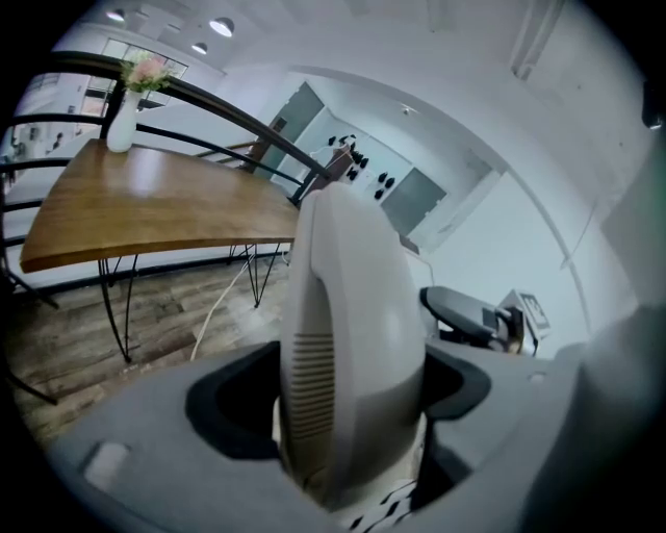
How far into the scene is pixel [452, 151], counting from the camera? Maybe 298.7 cm.
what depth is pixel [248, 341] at Roughly 100.1 cm.
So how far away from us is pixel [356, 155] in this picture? Approximately 398.0 cm.
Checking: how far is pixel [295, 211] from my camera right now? It's 103.5 cm away.
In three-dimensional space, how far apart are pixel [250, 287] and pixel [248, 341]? It's about 56.5 cm.
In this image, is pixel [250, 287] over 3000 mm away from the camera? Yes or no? no
